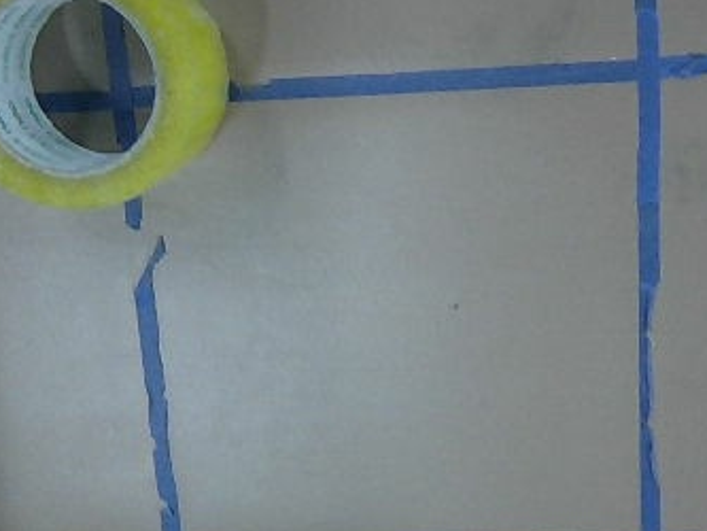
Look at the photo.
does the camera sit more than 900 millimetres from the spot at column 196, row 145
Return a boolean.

False

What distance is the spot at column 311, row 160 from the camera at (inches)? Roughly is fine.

18 inches.

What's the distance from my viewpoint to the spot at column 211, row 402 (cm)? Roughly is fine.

50 centimetres.

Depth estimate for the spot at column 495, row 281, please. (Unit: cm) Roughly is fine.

46 centimetres.

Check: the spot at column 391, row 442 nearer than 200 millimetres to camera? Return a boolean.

False

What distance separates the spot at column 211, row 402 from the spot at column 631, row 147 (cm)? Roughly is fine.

24 centimetres.

